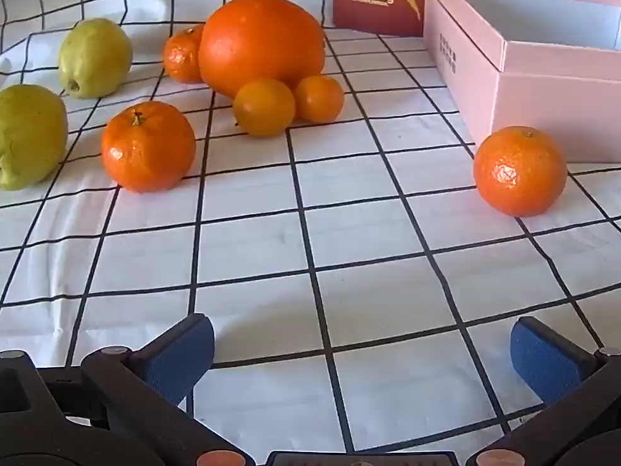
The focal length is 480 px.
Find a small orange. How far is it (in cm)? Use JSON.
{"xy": [518, 165], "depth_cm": 18.9}
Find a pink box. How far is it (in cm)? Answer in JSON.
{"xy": [575, 61], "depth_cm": 20.7}
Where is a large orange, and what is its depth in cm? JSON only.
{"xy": [258, 35], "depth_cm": 25.3}
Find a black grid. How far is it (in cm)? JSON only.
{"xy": [353, 273], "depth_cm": 18.2}
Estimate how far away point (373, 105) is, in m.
0.29
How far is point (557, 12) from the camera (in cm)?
37.1
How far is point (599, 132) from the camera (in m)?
0.23
